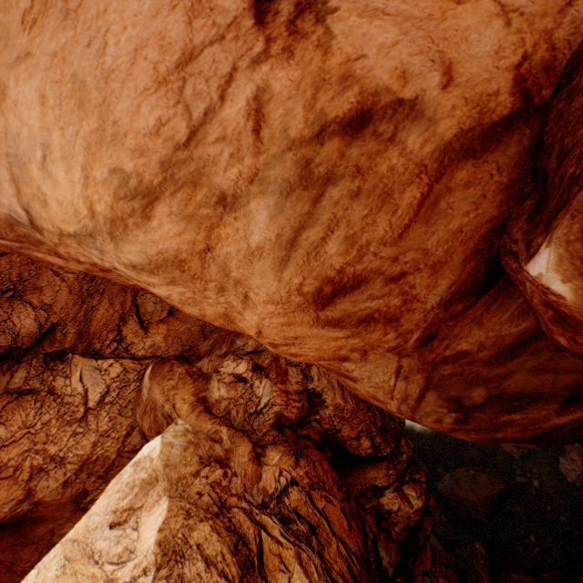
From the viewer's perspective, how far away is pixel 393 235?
484cm

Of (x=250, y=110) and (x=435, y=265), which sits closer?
(x=250, y=110)

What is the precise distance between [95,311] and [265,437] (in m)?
12.9

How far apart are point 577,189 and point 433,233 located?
1776 mm

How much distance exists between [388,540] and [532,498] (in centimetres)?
1487

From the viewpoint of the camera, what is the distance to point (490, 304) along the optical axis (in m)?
5.82

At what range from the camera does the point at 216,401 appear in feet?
42.9

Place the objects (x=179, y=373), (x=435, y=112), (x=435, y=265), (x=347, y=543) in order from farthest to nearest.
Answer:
(x=179, y=373), (x=347, y=543), (x=435, y=265), (x=435, y=112)

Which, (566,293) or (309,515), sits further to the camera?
(309,515)

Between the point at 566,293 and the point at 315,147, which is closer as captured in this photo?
the point at 566,293

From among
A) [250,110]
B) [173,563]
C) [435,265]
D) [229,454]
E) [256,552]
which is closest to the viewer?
[250,110]

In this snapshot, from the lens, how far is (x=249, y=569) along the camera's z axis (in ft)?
27.5

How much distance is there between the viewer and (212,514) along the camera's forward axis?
9.34 meters

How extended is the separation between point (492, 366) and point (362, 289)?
3.65 meters

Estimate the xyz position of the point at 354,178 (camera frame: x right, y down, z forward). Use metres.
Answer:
(1.04, -1.86, 4.79)

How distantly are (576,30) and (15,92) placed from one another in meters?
9.28

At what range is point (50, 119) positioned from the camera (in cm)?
539

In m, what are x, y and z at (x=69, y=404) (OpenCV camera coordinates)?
(-11.13, 5.65, 14.63)

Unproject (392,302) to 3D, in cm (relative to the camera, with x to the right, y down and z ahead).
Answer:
(205, 23, 593)

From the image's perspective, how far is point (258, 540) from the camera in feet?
30.0

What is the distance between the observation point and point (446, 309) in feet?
19.4

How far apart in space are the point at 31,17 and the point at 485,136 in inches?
317

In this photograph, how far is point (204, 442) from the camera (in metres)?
11.4
